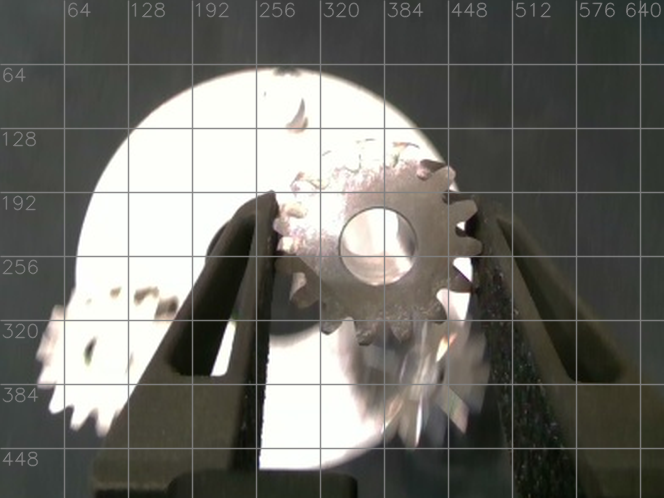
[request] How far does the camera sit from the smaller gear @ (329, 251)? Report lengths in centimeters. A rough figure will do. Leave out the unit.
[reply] 11
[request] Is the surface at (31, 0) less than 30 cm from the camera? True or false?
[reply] true
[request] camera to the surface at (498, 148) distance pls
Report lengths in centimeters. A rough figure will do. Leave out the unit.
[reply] 21
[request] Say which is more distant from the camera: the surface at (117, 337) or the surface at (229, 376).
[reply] surface at (117, 337)
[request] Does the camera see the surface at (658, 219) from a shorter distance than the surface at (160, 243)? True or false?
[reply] false
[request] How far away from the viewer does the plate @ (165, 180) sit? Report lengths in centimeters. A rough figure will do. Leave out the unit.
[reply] 18
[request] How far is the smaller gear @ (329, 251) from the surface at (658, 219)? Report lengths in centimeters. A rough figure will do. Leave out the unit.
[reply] 16
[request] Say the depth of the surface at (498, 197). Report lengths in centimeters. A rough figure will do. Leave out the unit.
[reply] 20
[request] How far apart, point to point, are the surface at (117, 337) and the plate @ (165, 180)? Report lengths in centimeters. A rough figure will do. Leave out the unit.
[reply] 5
